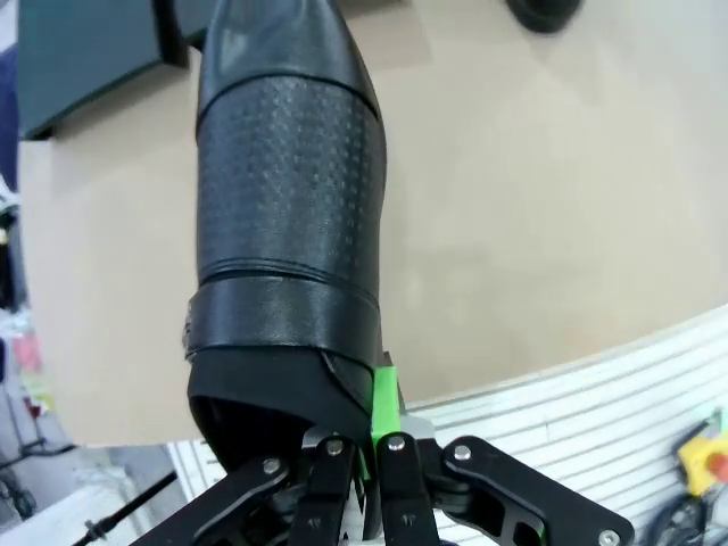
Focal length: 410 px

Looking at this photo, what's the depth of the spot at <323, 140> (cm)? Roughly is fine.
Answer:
13
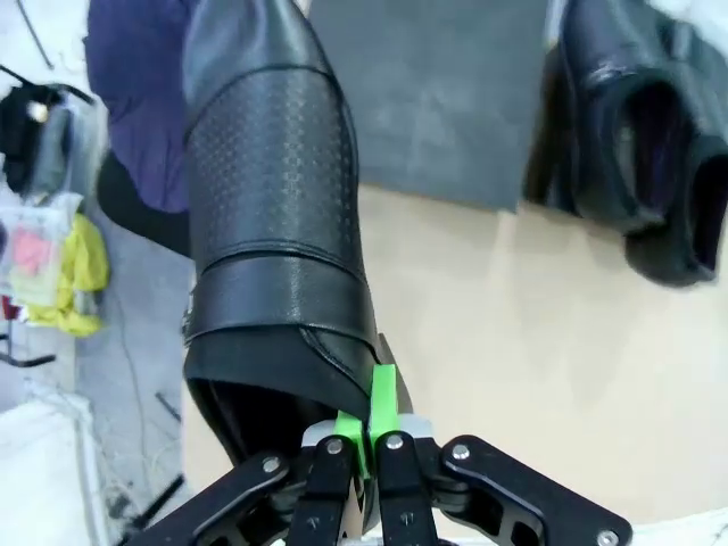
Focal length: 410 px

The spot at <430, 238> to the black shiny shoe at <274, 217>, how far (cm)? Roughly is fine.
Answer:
30
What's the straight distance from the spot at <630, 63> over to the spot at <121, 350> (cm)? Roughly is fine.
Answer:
160
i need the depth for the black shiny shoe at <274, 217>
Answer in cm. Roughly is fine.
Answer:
12
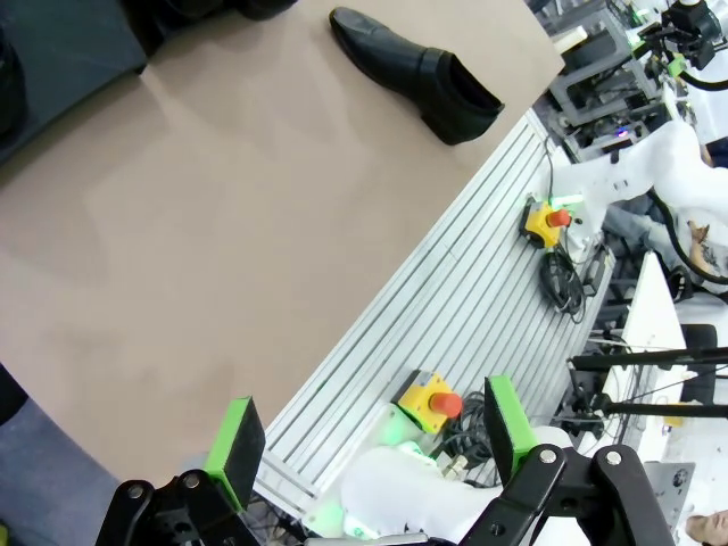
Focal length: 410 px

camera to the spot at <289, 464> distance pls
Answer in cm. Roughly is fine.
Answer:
56
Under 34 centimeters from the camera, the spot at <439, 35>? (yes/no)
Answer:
No.
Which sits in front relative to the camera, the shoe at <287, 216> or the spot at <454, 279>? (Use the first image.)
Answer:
shoe at <287, 216>
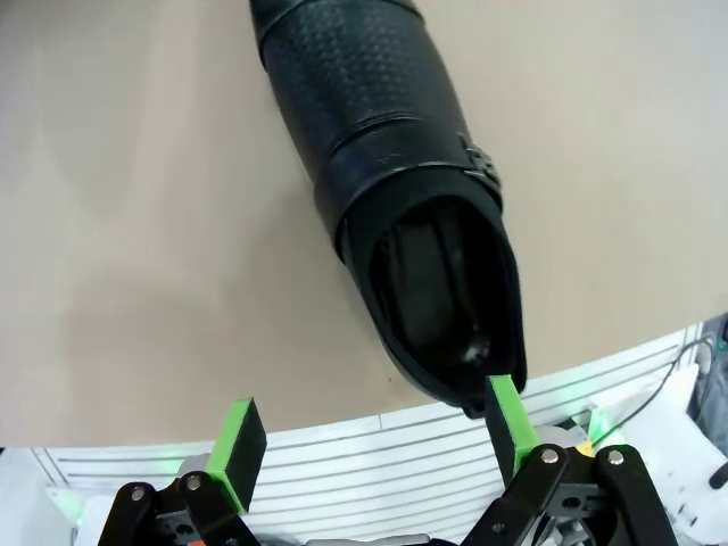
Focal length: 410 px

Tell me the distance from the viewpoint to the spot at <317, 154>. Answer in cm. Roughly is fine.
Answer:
16
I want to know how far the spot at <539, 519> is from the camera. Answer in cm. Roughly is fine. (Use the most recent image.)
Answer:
8
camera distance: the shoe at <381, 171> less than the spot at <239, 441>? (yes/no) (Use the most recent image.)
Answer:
No.
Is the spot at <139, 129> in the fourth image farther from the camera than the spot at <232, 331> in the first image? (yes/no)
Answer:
Yes.
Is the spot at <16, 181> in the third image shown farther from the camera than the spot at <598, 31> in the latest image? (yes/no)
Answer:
Yes.
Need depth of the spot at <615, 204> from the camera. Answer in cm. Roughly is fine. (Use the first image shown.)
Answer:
33
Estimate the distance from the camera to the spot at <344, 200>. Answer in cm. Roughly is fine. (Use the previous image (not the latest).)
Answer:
49
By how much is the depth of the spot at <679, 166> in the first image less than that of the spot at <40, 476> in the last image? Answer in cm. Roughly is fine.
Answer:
11
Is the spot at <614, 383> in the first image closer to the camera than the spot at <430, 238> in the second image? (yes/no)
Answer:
No.
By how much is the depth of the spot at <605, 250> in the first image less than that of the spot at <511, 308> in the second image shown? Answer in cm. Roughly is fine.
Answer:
7
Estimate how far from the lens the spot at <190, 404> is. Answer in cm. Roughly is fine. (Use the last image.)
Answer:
27
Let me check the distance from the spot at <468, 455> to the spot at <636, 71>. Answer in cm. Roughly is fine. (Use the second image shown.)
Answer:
29
